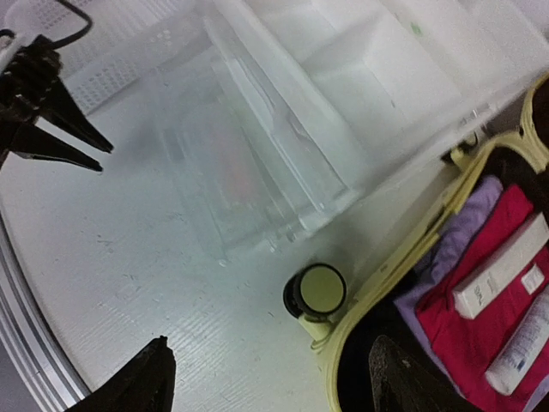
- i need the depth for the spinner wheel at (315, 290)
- About 275 millimetres from the camera.
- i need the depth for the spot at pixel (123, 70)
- About 337 millimetres from the camera.
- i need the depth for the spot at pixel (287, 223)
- About 343 millimetres from the camera.
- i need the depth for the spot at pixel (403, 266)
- About 221 millimetres from the camera.
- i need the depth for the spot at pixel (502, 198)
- About 281 millimetres from the camera.
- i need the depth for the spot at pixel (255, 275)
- About 328 millimetres from the camera.
